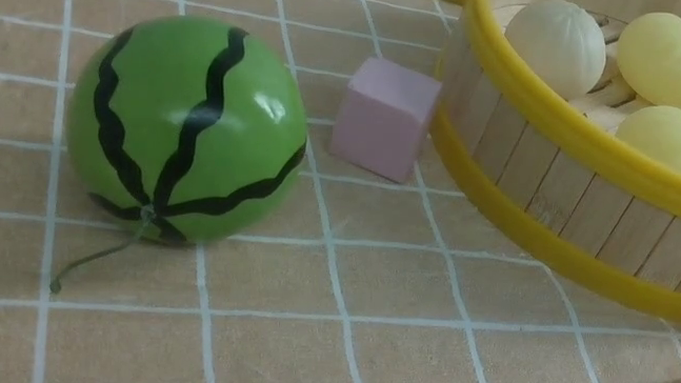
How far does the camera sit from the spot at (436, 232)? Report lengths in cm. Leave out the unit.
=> 39.1
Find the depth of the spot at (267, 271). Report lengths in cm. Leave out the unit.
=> 34.5
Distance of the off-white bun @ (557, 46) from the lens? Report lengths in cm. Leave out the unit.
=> 42.7
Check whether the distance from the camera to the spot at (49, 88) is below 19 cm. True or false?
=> false
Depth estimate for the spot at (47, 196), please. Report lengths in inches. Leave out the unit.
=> 13.5
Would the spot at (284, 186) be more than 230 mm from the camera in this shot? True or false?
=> true
